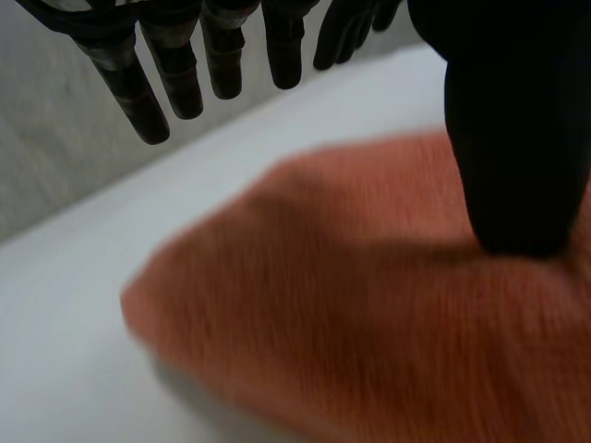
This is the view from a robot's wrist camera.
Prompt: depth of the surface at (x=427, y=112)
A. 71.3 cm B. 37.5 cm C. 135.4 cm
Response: B

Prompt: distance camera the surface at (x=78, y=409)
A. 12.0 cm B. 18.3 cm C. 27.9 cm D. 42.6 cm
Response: B

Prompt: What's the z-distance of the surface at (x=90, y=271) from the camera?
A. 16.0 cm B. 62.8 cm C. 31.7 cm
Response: C

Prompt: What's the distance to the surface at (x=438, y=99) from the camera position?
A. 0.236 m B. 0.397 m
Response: B

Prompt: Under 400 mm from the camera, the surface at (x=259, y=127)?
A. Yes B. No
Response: B

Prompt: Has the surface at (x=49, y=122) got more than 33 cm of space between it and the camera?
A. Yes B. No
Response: A

